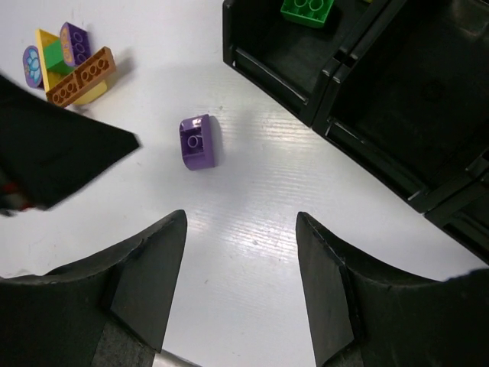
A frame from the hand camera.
If grasping right here misses the green lego seen at (309, 13), was the gripper too far to the left or right in the camera view?
(A) right
(B) left
=> B
In an image editor, if I drag the purple lego seen at (195, 135) horizontally until it overlaps the gripper, which direction, left or right, do I drag?
(A) left
(B) right
=> B
Camera's view: is rightward or leftward the way to push the green lego seen at (309, 13) so it ends up touching the purple lego seen at (195, 135)?
(A) rightward
(B) leftward
=> B
